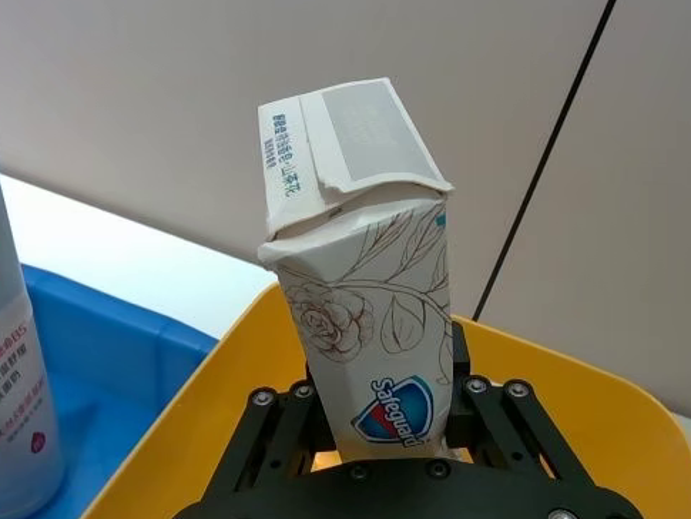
which nearer pixel x=620, y=37 or pixel x=495, y=456 - Pixel x=495, y=456.
pixel x=517, y=300 depth (from camera) - 0.412 m.
nearer item, pixel x=458, y=127 vs pixel x=563, y=347 - Pixel x=458, y=127.
